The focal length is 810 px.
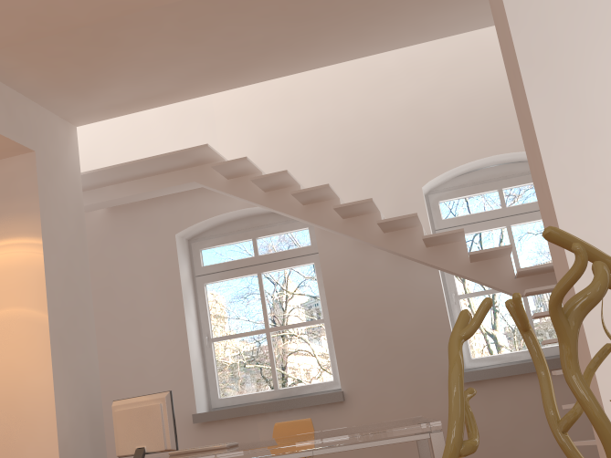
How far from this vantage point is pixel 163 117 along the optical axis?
7715 mm

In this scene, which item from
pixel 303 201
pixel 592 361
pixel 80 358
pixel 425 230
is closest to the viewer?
pixel 592 361

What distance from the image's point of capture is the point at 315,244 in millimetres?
7529

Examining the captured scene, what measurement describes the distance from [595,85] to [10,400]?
4289 millimetres

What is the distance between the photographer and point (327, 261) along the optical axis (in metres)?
7.14

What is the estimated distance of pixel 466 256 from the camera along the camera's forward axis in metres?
6.23

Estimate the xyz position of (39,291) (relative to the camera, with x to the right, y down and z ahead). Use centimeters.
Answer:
(-184, 43, 557)

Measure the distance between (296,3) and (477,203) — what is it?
15.0 ft

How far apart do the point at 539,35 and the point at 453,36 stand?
4309 mm

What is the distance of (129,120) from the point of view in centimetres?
778

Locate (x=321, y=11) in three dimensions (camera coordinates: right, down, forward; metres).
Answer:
(0.10, -1.42, 5.23)

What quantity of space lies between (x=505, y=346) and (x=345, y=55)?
13.6 feet

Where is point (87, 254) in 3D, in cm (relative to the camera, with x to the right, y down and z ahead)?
(-171, 20, 628)

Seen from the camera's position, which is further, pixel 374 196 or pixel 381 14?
pixel 374 196

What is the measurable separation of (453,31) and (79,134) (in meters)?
3.90

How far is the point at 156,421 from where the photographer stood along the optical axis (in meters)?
5.26

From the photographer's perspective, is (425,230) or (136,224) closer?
(425,230)

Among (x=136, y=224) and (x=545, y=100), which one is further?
(x=136, y=224)

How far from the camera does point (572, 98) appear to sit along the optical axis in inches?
118

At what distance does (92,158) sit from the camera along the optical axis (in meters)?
7.80

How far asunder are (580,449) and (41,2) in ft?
16.9

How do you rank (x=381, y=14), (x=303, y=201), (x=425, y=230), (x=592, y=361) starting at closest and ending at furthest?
1. (x=592, y=361)
2. (x=381, y=14)
3. (x=303, y=201)
4. (x=425, y=230)

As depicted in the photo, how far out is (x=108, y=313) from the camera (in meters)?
7.50
